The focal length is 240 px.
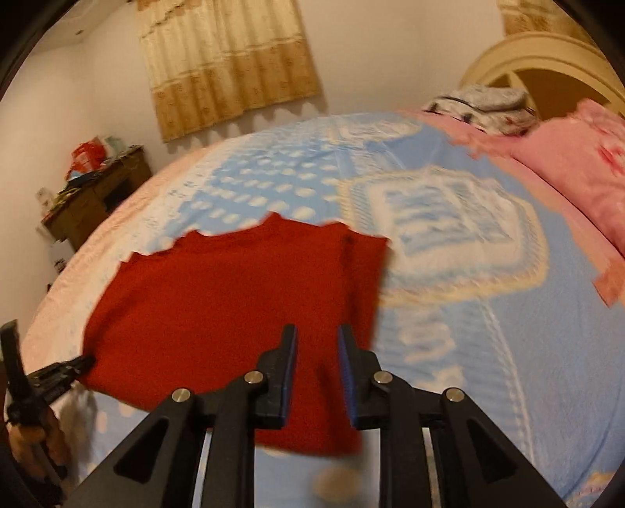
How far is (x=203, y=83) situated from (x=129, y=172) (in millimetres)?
1049

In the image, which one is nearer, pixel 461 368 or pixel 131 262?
pixel 461 368

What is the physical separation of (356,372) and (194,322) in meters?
0.195

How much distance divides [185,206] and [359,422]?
57.4cm

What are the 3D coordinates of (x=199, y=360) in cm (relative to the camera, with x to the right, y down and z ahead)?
(-10.5, 8.3, 19.2)

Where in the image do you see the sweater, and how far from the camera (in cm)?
(235, 292), 23.8 cm

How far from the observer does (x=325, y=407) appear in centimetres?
14.3

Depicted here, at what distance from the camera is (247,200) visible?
0.435 metres

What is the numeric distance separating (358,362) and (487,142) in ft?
2.528

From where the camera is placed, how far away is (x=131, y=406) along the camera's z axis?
0.547ft

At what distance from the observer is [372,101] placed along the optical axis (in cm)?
160.0

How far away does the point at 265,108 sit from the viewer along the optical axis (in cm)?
167.1

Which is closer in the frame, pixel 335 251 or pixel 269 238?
pixel 335 251

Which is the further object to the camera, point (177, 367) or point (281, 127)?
point (281, 127)

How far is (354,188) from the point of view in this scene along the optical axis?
383 mm

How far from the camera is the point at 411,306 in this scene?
0.211m

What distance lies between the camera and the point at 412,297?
217 mm

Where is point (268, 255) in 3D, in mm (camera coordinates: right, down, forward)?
(-53, -15, 267)
